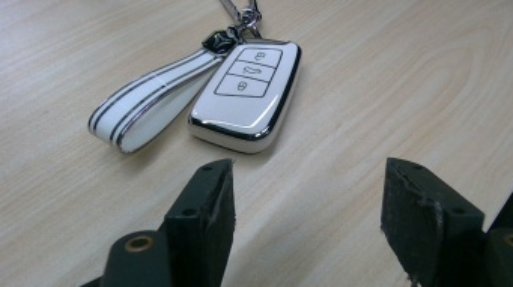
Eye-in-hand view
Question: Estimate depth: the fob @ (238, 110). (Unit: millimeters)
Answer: Its depth is about 145 mm.

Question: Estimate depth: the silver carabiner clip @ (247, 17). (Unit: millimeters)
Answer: Its depth is about 196 mm.

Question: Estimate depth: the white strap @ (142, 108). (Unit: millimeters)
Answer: Its depth is about 138 mm.

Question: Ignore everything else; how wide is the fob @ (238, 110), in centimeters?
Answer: Close to 3.9 cm.

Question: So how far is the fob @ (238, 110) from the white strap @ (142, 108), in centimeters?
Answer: 4.1 cm

